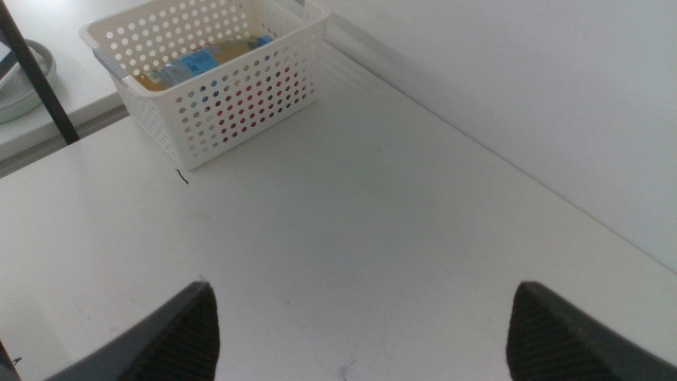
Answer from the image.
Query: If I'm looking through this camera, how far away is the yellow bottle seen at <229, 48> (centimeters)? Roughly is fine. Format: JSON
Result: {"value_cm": 73}
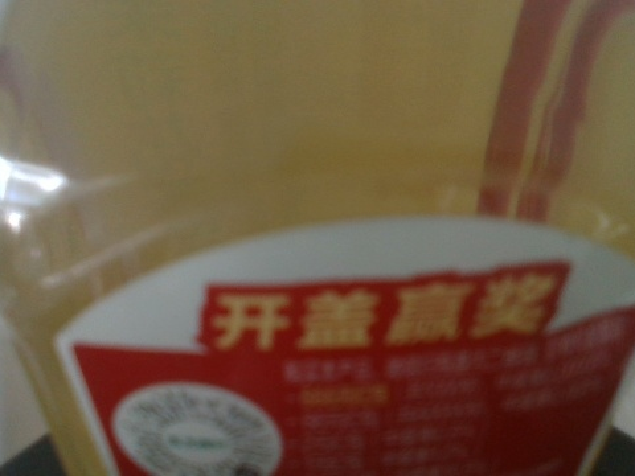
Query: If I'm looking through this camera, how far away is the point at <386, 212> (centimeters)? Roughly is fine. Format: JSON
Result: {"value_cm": 26}
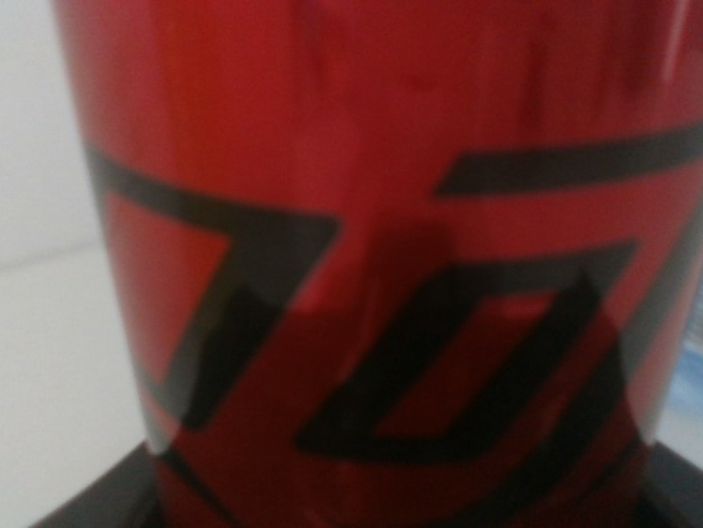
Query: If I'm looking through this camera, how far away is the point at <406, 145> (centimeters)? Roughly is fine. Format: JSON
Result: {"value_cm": 9}
